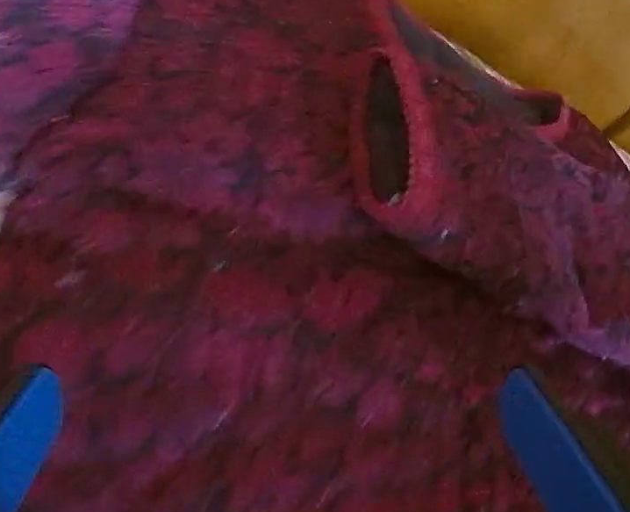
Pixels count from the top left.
Given point (406, 437) and point (236, 68), the farther one from the lens is point (236, 68).
Point (447, 100) and point (236, 68) are 0.094 m apart.
Measured from the camera, point (168, 104) sits behind point (79, 434) by 0.055 m.
Along the camera's viewing axis, point (68, 7) is 0.169 m out.
